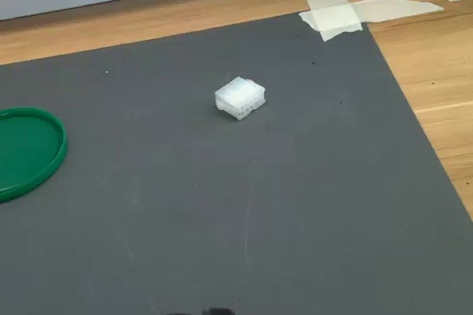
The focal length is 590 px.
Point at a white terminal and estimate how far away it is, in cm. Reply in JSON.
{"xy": [241, 97], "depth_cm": 38.7}
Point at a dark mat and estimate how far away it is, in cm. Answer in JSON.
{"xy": [150, 244], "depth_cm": 33.1}
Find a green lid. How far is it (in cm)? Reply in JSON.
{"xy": [3, 153], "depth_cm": 40.7}
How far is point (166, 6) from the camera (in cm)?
50.6
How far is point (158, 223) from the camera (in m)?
0.340
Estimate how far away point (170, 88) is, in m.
0.426
